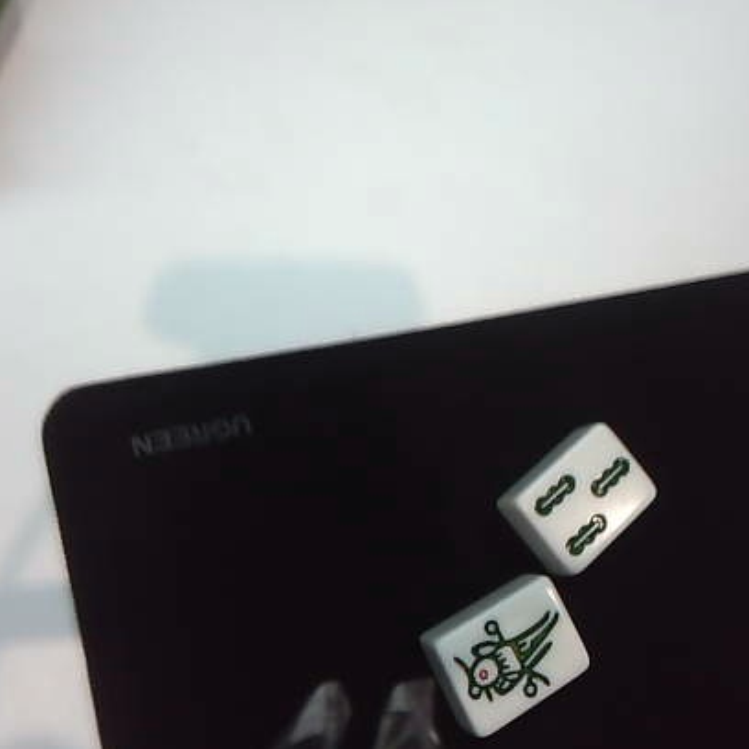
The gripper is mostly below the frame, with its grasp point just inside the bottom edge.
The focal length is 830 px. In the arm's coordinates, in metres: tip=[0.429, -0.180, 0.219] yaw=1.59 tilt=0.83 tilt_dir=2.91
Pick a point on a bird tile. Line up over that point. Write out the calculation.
Bird tile: pixel (503, 656)
Where the gripper would land: (256, 670)
Offset right in the picture ≈ 0.072 m
Offset up in the picture ≈ 0.006 m
Picture right, in the arm's axes = (cos(yaw), sin(yaw)) = (cos(1.59), sin(1.59)) = (-0.019, 1.000)
Picture up, in the arm's axes = (-sin(yaw), cos(yaw)) = (-1.000, -0.019)
Move = offset right * picture right + offset up * picture up = 0.072 * (-0.019, 1.000) + 0.006 * (-1.000, -0.019) = (-0.007, 0.072) m
Target = tip + move = (0.429, -0.180) + (-0.007, 0.072) = (0.422, -0.108) m
Distance to move = sqrt((-0.007)^2 + 0.072^2) = 0.072 m
Lined up before moving (within 0.02 m)? 0.072 >= 0.02, so no
